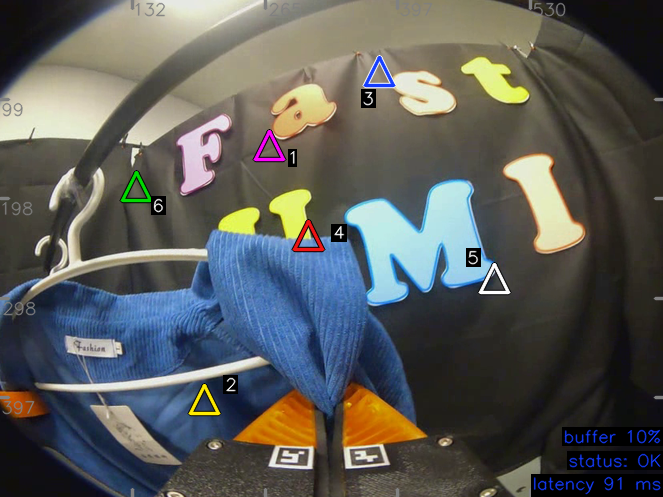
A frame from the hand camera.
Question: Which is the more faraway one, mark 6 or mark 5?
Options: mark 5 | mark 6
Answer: mark 6

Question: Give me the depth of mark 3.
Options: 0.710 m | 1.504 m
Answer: 0.710 m

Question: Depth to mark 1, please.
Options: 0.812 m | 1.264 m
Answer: 0.812 m

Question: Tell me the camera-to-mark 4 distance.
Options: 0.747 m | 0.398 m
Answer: 0.747 m

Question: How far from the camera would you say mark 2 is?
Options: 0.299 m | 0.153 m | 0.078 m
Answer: 0.153 m

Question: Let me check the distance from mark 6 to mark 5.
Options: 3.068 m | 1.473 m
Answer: 1.473 m

